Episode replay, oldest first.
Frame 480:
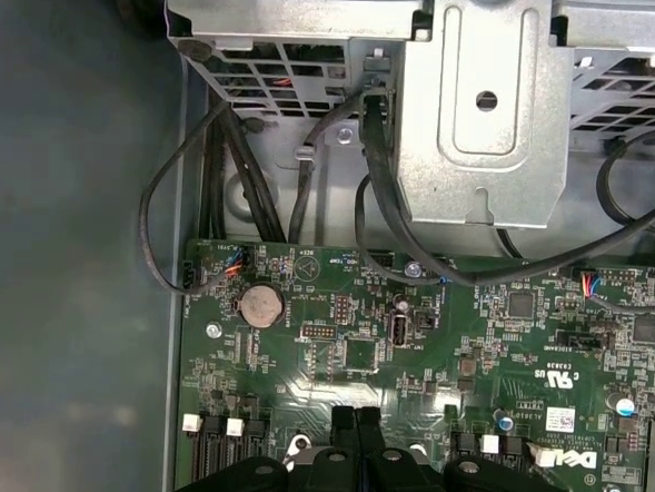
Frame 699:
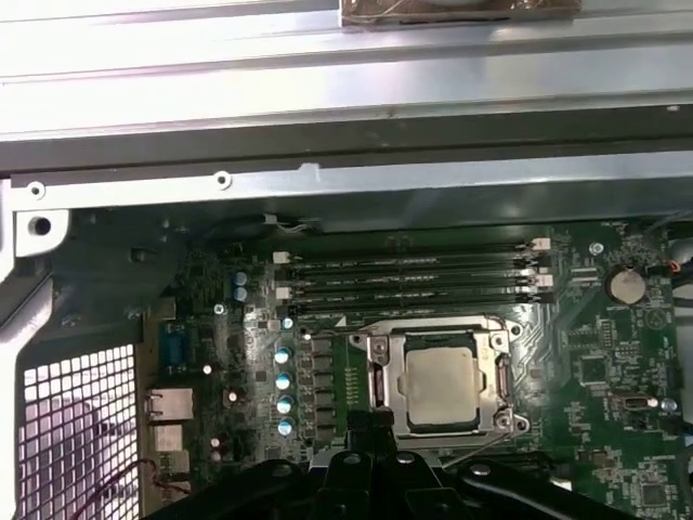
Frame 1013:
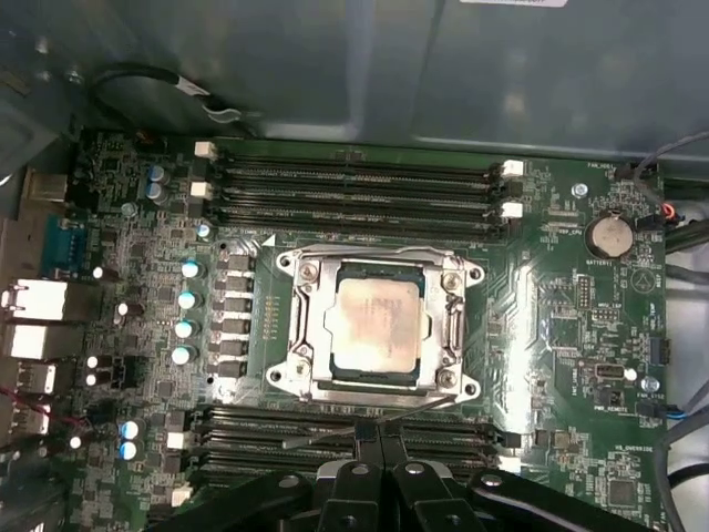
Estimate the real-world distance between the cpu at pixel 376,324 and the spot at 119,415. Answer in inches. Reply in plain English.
I get 5.2 inches.
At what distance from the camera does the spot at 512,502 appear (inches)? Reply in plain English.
About 3.9 inches.
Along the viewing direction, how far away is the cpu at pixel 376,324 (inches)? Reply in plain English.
That's 8.2 inches.
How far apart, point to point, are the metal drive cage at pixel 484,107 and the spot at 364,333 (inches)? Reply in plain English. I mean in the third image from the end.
My estimate is 4.7 inches.
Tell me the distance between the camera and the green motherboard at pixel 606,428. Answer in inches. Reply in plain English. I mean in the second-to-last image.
It's roughly 9.9 inches from the lens.
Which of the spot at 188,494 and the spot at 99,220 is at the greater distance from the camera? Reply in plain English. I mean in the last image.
The farther one is the spot at 99,220.
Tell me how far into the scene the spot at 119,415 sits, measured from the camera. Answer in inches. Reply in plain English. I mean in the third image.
Its depth is about 8.3 inches.
